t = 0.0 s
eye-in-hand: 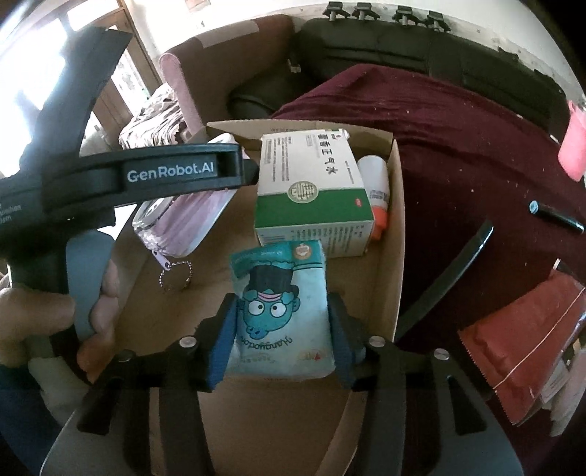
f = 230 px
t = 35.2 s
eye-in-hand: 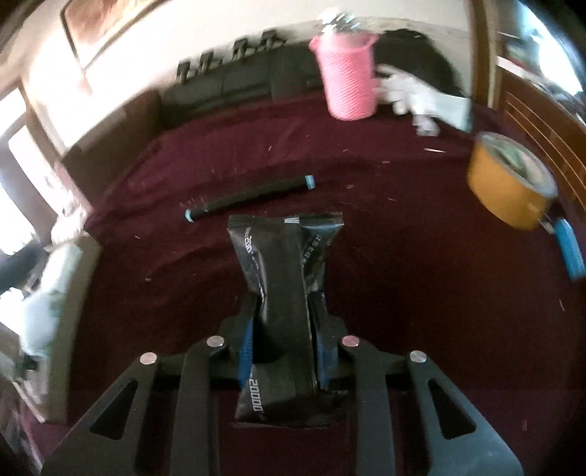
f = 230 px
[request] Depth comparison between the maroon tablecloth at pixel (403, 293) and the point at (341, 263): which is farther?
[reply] I'd go with the point at (341, 263).
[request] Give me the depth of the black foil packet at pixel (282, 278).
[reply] Roughly 10.2 cm.
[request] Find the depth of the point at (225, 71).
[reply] Roughly 111.3 cm from the viewpoint.
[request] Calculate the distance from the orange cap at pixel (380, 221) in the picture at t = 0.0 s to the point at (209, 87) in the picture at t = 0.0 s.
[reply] My estimate is 123.2 cm.
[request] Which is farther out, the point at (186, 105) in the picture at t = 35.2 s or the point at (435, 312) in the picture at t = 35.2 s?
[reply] The point at (186, 105) in the picture at t = 35.2 s is farther.
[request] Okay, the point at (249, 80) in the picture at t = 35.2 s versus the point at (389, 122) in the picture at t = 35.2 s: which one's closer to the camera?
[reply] Pretty sure it's the point at (389, 122) in the picture at t = 35.2 s.
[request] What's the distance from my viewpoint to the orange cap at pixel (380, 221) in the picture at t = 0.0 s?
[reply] 14.3 cm, roughly.
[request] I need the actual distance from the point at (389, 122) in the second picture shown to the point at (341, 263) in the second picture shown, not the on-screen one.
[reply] Straight line: 25.4 cm.
